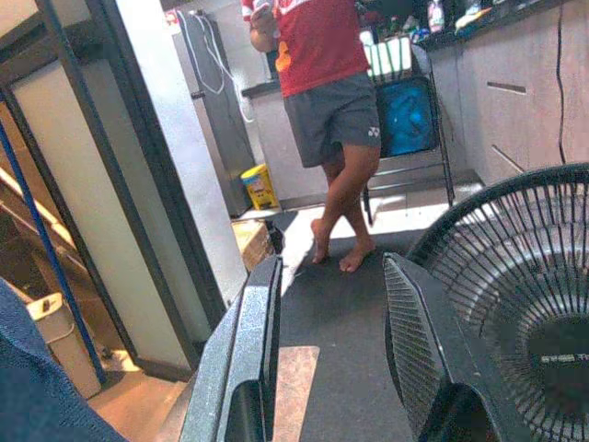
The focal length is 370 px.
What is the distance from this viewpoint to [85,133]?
0.92 m

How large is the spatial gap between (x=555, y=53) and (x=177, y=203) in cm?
98.2

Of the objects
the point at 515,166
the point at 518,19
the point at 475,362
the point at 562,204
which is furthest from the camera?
the point at 515,166

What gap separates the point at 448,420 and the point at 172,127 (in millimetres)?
1148

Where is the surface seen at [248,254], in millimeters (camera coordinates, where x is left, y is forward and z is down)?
(187, 1436, 146)

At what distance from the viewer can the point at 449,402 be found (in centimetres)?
6.9

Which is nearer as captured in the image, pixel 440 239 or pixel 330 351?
pixel 440 239

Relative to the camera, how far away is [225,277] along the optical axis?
123.7 cm

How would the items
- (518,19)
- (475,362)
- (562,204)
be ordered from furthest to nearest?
(518,19) > (562,204) > (475,362)

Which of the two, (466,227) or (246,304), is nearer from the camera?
(246,304)

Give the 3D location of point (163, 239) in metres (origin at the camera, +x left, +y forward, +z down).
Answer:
(0.382, 1.066, 0.067)

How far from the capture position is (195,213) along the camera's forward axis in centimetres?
114.4

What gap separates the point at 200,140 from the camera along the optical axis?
4.009 ft

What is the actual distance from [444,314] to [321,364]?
1050 mm

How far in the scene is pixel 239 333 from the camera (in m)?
0.08

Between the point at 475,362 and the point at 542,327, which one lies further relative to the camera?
the point at 542,327

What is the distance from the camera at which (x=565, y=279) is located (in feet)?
1.07

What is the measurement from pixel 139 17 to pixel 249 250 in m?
0.84

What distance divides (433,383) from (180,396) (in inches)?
43.58

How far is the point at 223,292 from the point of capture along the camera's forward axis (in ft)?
3.98

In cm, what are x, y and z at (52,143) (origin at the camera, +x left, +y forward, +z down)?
(64.8, 98.6, -19.4)

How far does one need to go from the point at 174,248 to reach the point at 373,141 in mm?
744

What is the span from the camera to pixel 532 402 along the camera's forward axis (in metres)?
0.35
